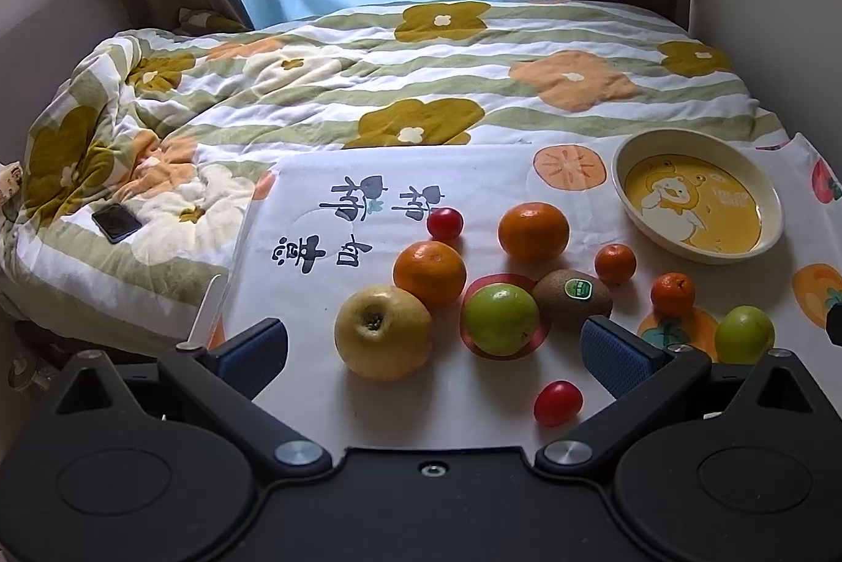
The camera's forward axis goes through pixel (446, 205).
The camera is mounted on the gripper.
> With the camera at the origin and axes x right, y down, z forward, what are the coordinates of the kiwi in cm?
(10.1, 5.8, 33.1)
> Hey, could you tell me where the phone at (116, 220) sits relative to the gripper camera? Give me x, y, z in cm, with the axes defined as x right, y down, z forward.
(-64.4, 0.5, 76.6)
